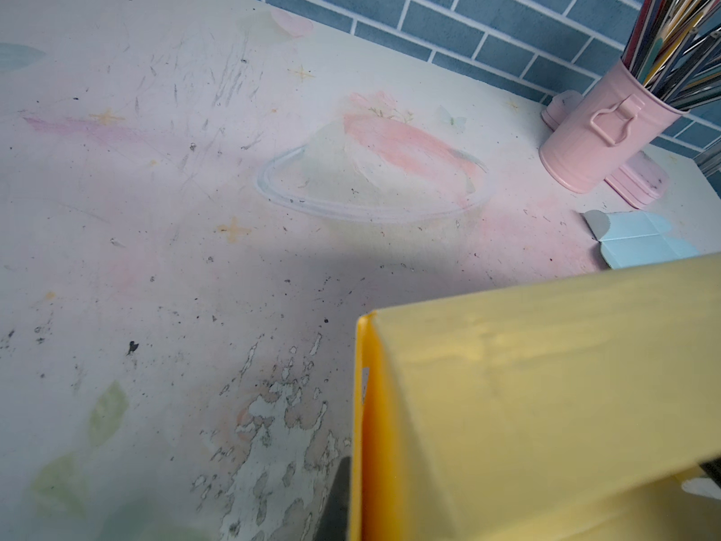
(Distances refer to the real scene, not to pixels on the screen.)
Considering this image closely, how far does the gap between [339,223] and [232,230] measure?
0.088 m

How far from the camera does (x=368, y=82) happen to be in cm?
40.1

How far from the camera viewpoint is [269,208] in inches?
10.29

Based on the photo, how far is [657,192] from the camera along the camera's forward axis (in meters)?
0.435

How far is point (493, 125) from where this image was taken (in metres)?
0.444

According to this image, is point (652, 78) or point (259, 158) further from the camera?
point (652, 78)

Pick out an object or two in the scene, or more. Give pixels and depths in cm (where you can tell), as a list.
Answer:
- yellow box (574, 398)
- pink pencil cup (598, 140): 37.6 cm

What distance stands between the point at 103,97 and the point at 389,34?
0.382 metres

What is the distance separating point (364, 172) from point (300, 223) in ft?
0.316

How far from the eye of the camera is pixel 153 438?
163mm

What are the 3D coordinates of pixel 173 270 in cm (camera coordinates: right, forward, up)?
(-13.0, 21.2, -0.1)

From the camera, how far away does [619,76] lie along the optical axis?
1.149ft

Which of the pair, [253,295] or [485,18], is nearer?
[253,295]

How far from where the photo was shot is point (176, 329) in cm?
19.4

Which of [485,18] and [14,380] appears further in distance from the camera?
[485,18]

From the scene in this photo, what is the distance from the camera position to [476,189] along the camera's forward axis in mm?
362

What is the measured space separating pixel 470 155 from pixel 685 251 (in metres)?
0.348

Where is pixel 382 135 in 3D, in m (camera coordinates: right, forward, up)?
(0.024, 0.357, 0.142)
